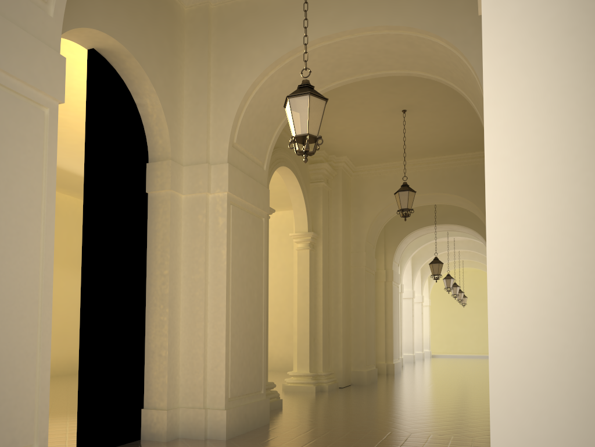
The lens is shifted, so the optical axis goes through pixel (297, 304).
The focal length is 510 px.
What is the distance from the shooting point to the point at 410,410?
33.1 feet

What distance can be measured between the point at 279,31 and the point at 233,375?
16.5 feet

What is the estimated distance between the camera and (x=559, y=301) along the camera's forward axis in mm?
1780

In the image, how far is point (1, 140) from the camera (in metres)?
4.04

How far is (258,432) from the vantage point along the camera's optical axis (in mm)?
7768

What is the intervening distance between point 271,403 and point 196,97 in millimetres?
5713

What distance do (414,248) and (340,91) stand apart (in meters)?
14.7

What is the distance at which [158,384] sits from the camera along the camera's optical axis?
7.23 m

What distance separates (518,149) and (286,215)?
64.9ft

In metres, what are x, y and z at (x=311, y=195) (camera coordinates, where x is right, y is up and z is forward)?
(0.38, 3.06, 14.24)

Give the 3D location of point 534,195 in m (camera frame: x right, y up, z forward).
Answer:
(0.85, 0.39, 1.83)

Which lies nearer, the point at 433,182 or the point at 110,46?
the point at 110,46

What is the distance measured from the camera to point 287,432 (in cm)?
782

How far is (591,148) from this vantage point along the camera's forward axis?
1771 mm

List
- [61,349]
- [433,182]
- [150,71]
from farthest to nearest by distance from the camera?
[61,349], [433,182], [150,71]

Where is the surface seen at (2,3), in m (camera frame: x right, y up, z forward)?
(-2.36, 2.40, 4.06)

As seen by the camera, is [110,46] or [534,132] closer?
[534,132]

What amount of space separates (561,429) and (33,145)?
444 centimetres

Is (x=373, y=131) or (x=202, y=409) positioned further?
(x=373, y=131)

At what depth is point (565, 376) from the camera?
1.76m

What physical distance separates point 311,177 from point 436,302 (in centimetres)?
2847

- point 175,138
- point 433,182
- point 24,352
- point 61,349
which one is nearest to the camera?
point 24,352

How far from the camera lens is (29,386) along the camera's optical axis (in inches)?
167
